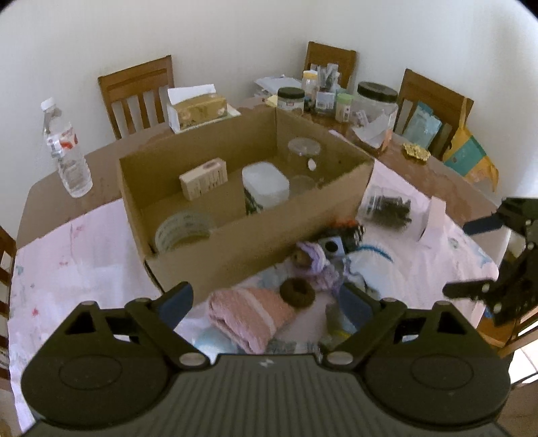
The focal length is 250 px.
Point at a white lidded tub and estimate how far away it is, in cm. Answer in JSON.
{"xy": [265, 185], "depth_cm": 29.5}
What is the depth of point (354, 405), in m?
0.039
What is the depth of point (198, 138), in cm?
37.0
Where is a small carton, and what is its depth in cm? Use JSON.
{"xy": [203, 177], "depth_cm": 38.6}
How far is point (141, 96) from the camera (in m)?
1.027
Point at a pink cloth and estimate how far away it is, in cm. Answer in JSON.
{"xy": [250, 314], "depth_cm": 21.0}
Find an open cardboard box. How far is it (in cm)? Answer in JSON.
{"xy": [262, 231], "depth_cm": 24.4}
